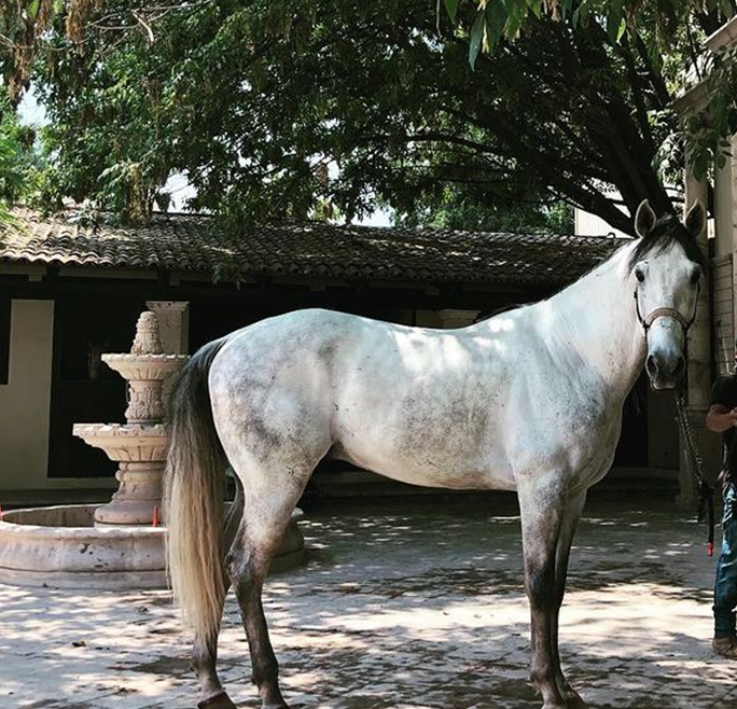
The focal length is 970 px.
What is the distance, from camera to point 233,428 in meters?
4.26

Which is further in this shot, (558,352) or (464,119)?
(464,119)

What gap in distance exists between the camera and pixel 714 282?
493 inches

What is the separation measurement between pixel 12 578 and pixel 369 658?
142 inches

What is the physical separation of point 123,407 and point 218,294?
2362 mm

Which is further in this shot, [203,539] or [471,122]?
[471,122]

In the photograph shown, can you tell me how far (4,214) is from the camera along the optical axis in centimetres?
1174

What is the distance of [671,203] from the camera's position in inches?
572

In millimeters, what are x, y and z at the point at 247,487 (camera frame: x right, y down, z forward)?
(-524, 577, 4270)

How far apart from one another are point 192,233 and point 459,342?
11835mm

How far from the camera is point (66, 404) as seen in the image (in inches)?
575

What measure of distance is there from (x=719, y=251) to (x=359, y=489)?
20.9ft

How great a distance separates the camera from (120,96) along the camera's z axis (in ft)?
36.5

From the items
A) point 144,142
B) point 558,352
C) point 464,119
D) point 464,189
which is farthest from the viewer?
point 464,189

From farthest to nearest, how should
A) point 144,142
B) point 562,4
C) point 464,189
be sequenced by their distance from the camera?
point 464,189, point 144,142, point 562,4

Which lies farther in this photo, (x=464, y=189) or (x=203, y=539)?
(x=464, y=189)

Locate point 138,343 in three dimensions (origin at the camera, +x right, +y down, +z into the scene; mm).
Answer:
(-2015, -103, 8631)

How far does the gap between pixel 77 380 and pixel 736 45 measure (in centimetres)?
1027

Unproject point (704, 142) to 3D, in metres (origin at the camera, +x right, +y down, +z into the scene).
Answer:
(2.56, -1.62, 7.22)

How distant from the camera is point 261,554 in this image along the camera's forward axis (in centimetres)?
420

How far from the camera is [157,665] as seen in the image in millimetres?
5058

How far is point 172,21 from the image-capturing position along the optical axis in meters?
10.3

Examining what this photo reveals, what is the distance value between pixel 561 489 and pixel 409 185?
431 inches
